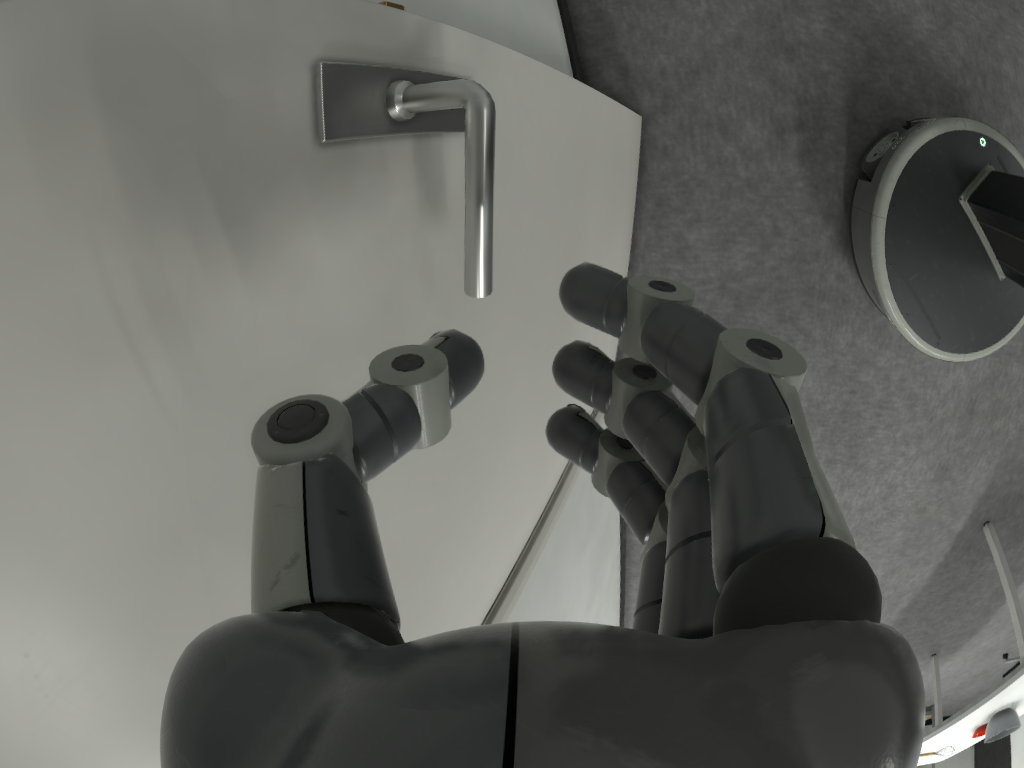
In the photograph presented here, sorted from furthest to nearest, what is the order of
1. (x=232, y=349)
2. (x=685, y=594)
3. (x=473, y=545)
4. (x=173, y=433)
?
1. (x=473, y=545)
2. (x=232, y=349)
3. (x=173, y=433)
4. (x=685, y=594)

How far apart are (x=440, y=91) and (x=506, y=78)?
0.549 ft

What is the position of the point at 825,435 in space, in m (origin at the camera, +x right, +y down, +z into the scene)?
(1.063, 0.175, 1.145)

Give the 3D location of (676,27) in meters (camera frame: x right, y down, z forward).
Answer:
(0.431, -0.933, 0.761)

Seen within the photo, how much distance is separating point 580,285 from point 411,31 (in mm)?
204

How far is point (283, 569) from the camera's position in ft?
0.210

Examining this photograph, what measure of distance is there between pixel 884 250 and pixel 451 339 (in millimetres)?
1005

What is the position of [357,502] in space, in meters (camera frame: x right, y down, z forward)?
(-0.035, 0.027, 0.087)

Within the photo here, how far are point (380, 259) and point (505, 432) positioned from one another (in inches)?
12.50

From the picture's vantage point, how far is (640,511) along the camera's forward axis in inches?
5.12

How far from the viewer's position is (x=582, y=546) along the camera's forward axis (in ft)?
3.763

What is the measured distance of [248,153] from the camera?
5.20 inches

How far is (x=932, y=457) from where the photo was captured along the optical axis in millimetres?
958

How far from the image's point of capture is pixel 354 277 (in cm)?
21.7

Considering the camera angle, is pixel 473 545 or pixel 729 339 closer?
pixel 729 339

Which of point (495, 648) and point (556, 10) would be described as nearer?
point (495, 648)

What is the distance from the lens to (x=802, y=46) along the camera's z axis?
0.640 m

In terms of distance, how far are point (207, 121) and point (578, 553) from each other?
120.1cm

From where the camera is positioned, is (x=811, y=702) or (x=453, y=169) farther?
(x=453, y=169)

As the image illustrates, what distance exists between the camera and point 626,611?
2.101 m

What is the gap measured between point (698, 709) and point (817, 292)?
1.304m

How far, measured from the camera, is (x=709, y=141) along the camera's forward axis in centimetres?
90.1

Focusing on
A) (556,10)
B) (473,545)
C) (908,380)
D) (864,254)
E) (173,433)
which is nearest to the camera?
(173,433)
